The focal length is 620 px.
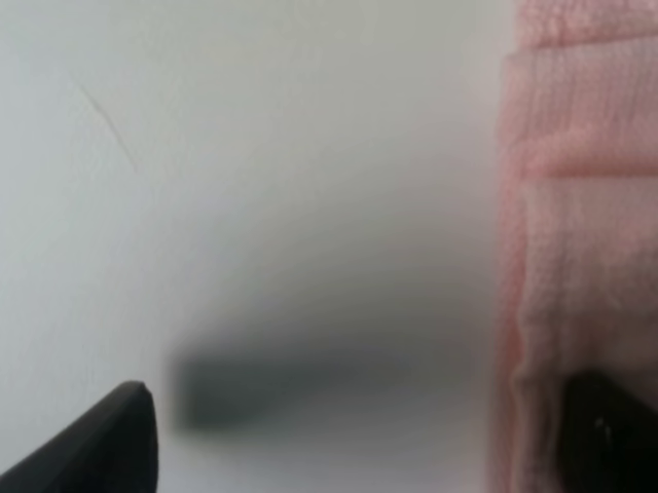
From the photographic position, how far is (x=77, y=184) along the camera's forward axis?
0.11 m

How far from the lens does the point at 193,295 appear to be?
0.372 feet

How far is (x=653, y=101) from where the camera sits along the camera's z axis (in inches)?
3.93

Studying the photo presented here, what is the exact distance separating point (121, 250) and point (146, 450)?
0.113 feet

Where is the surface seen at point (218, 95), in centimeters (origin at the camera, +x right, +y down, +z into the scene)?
(-1.8, -2.4, 10.2)

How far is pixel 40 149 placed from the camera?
106 millimetres

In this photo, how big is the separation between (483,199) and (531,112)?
1.6 cm

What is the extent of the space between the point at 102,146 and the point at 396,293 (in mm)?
56

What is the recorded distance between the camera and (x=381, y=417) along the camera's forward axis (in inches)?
4.70

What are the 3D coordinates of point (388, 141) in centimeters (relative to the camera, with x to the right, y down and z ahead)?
(1.0, -1.7, 10.3)

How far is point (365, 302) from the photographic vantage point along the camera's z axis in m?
0.11

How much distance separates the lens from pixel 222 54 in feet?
0.33

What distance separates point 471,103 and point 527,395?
0.174ft

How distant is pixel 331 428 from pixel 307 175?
50mm

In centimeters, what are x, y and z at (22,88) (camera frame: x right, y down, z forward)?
(-5.0, -2.5, 10.3)

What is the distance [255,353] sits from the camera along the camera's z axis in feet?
0.39

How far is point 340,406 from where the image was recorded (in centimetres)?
11.9

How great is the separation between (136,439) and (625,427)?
7.3 centimetres
